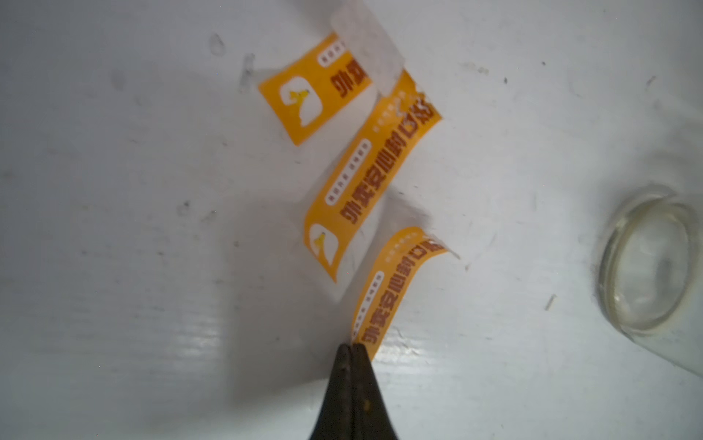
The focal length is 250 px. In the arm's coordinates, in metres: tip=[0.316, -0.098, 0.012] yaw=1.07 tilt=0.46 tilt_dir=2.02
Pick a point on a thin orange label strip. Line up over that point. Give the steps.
Thin orange label strip: at (311, 90)
Going straight down, the gripper lands at: (349, 353)
Error right in the image ≈ -0.013 m
Error up in the image ≈ 0.090 m
Image right, in the arm's axes = (cos(yaw), sin(yaw)) = (cos(1.07), sin(1.07)) = (0.480, 0.877)
Image up, in the arm's axes = (-sin(yaw), cos(yaw)) = (-0.877, 0.480)
Move = error right · image right + error up · image up = -0.013 · (0.480, 0.877) + 0.090 · (-0.877, 0.480) = (-0.085, 0.032) m
Target = tip + move = (0.316, -0.098) + (-0.085, 0.032) = (0.231, -0.066) m
Distance to move = √((-0.085)² + 0.032²) = 0.091 m
Lined up to begin with (within 0.02 m)? 0.091 ≥ 0.02, so no
